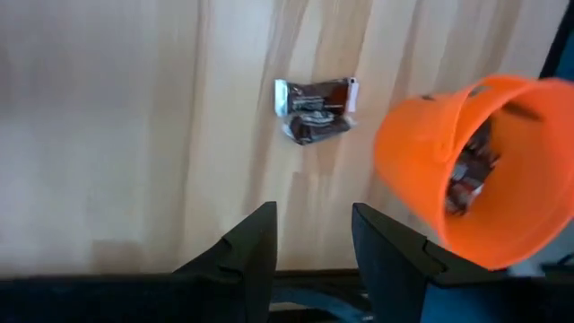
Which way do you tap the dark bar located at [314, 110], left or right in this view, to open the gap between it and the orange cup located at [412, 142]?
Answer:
Left
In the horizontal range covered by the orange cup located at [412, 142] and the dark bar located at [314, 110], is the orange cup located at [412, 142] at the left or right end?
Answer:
Right
